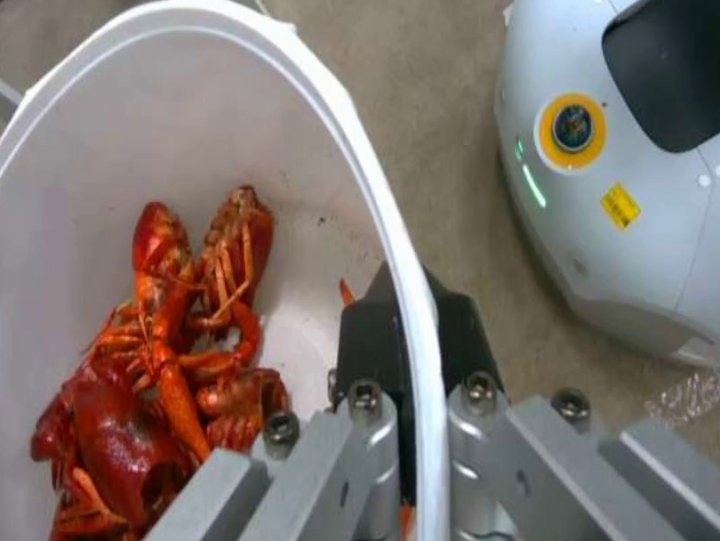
the crayfish-like shrimp near (162, 351) camera depth ... 20.9cm
point (61, 348) camera depth ... 23.3cm
point (27, 432) camera depth ... 22.1cm
